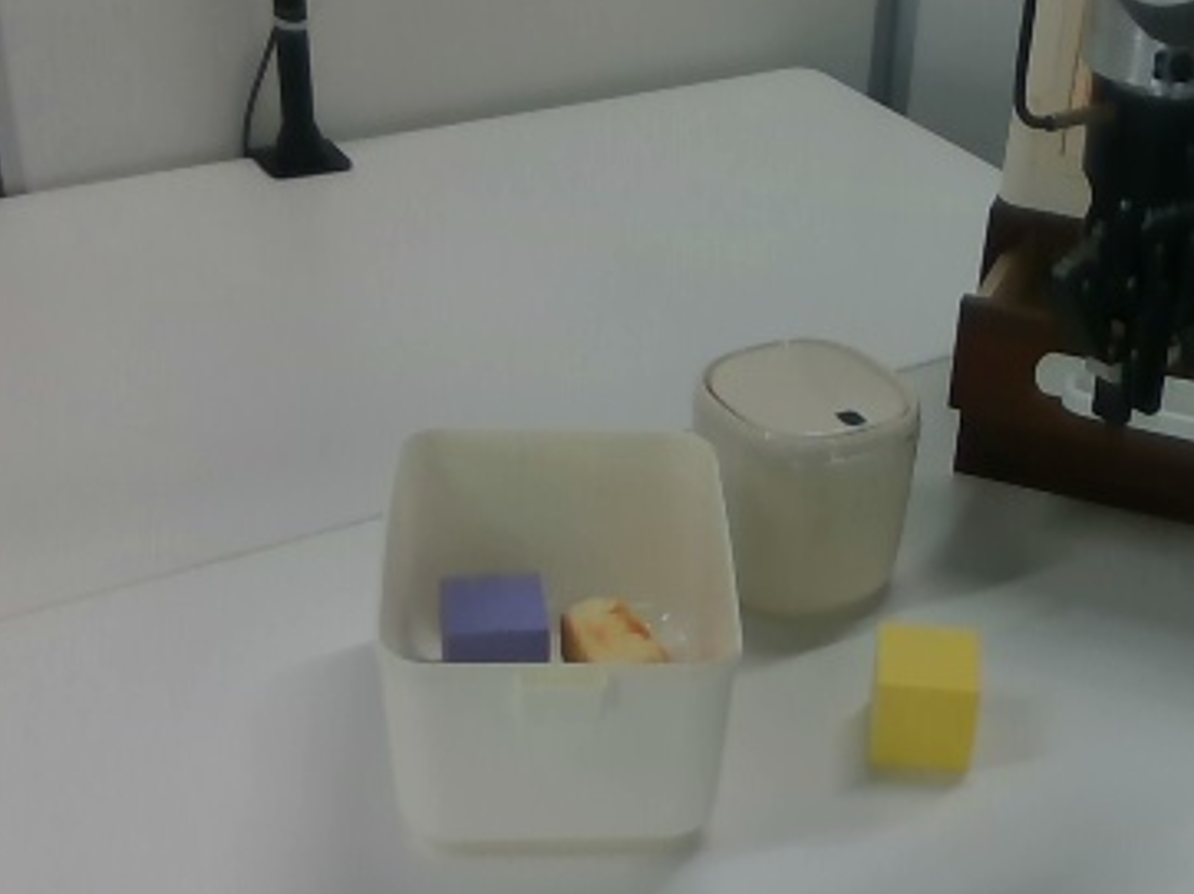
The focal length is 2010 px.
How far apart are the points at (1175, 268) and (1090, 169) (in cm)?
7.1
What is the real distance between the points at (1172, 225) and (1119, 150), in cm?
5.8
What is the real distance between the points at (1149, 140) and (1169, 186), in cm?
2.4
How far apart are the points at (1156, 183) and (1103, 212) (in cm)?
3.2
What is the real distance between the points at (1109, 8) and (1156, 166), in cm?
7.5
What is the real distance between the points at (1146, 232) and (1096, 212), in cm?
2.7
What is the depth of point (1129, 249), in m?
0.956
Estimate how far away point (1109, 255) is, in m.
0.953
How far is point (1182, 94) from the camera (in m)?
0.914
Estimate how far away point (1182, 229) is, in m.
0.975
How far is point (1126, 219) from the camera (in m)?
0.946
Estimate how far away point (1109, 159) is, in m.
0.936
